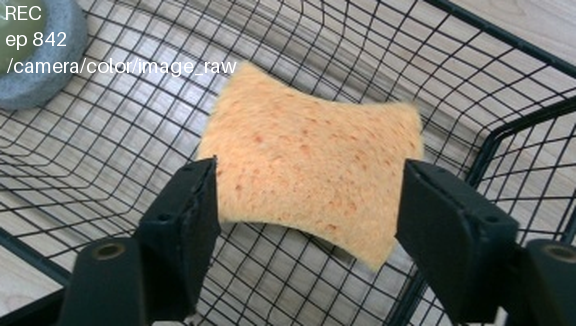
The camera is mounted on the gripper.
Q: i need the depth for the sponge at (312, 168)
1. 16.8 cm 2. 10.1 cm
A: 1.
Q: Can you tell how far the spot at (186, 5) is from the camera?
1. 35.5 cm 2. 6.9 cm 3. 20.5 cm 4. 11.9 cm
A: 3.
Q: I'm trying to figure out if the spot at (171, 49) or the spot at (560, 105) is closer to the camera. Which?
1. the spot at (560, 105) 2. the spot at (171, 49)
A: 1.
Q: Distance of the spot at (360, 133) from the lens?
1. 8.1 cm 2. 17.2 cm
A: 2.
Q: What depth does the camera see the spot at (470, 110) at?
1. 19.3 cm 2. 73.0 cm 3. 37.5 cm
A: 1.
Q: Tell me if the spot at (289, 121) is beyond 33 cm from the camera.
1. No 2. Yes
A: 1.
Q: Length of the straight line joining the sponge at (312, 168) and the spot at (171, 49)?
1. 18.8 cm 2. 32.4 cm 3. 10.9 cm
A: 3.
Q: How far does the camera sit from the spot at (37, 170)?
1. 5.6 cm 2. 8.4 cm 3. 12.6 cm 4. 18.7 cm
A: 4.
